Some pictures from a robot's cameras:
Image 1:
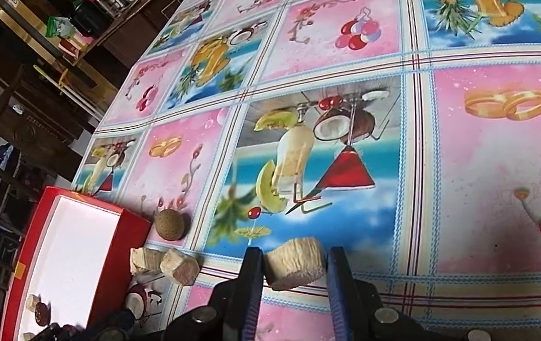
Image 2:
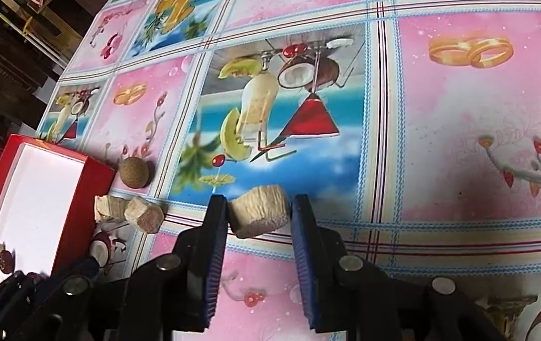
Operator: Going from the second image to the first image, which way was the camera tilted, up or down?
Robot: up
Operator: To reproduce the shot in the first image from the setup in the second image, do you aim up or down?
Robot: up
